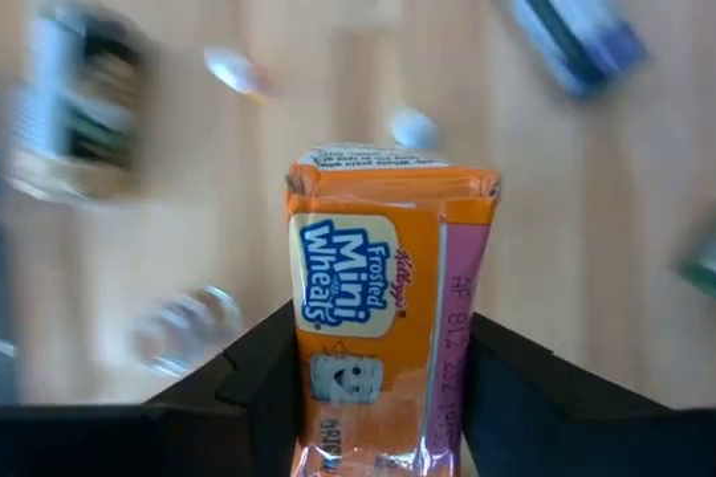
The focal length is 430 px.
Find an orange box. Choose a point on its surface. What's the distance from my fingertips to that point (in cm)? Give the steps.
Where the fingertips would meet: pixel (374, 319), depth ≈ 11.0 cm
Orange box: pixel (389, 207), depth ≈ 8.1 cm
Forward = object depth - fingertip depth = 8.1 - 11.0 = -2.9 cm
Right of the fingertips ≈ 0.0 cm
Down from the fingertips ≈ -2.6 cm
Straight-line distance = sqrt(forward^2 + right^2 + down^2) = sqrt((-2.9)^2 + 0.0^2 + (-2.6)^2) = 3.9 cm
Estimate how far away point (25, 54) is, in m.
0.306
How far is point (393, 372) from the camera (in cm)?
8.6
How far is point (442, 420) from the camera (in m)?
0.088
